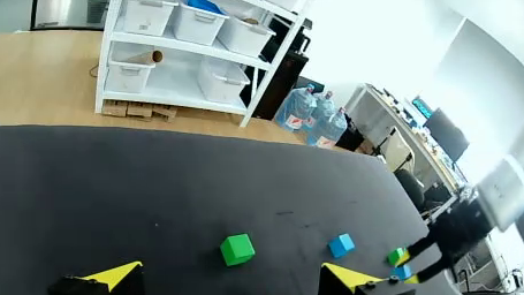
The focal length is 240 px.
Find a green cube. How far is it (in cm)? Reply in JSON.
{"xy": [236, 248], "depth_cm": 29.4}
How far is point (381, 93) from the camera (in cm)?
226.9
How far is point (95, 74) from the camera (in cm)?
166.9
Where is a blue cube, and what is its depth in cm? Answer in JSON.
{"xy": [341, 244], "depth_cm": 37.6}
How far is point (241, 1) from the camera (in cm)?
148.7
